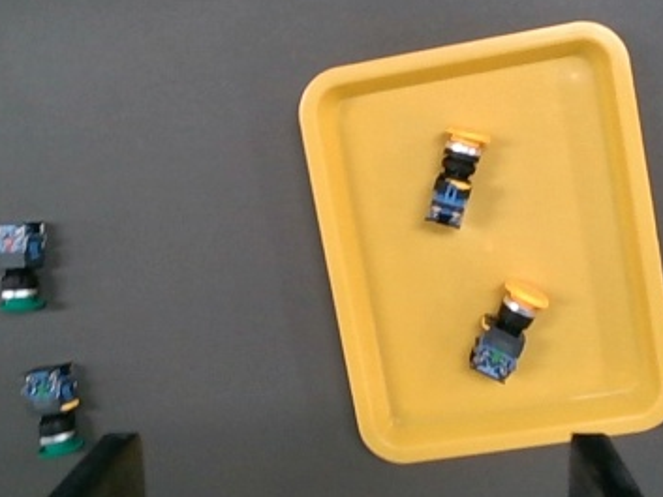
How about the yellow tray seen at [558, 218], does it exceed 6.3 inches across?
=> yes
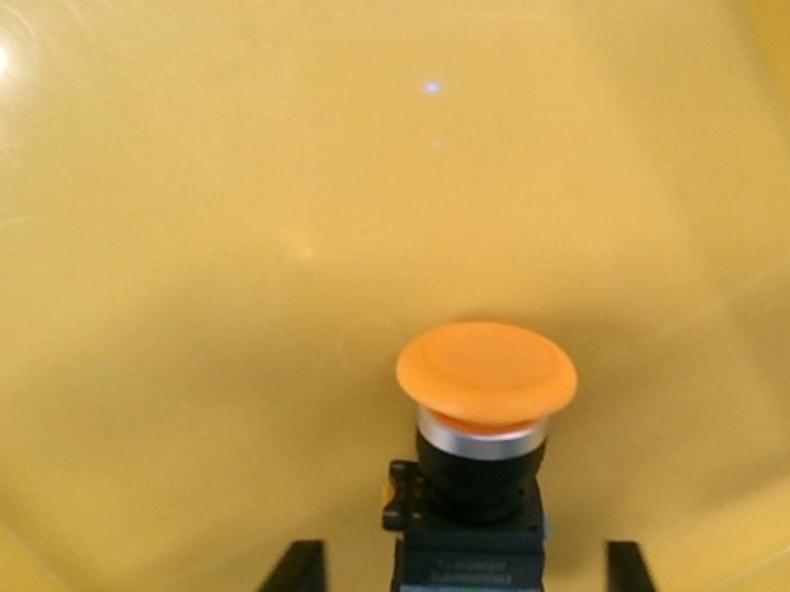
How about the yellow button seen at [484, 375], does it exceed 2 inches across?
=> no
